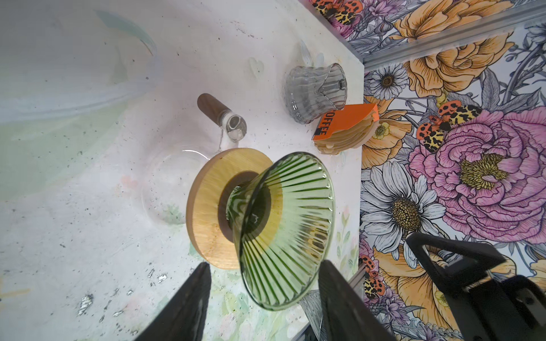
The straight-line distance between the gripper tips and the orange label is 42 centimetres.
